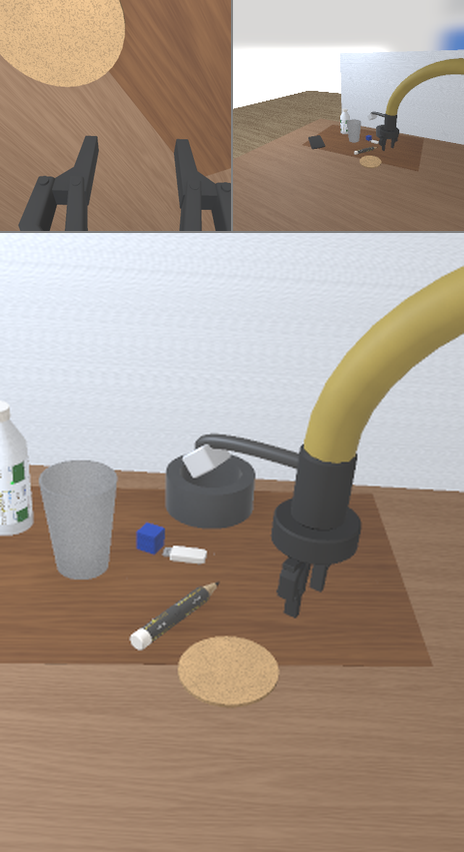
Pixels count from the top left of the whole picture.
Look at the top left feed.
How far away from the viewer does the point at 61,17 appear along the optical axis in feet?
0.569

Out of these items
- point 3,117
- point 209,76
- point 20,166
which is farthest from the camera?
point 20,166

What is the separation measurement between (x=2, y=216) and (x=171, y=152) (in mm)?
258

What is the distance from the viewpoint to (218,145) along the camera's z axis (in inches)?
9.30

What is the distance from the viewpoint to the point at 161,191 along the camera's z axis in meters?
0.292

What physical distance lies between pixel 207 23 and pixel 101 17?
71mm

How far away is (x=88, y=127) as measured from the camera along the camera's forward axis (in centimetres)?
24.0

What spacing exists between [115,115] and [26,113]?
7.9 centimetres

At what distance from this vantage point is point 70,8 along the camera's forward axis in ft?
0.555

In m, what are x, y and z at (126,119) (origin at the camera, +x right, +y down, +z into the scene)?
(0.010, 0.004, 0.229)

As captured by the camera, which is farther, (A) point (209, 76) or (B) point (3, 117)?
(B) point (3, 117)

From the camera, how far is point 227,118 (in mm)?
214

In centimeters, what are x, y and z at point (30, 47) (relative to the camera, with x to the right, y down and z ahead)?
(-6.0, -4.9, 19.1)

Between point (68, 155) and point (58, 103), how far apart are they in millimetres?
66

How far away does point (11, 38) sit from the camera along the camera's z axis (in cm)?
18.8

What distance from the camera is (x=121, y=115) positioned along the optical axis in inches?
8.91

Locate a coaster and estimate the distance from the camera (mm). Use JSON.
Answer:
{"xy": [56, 37], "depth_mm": 183}
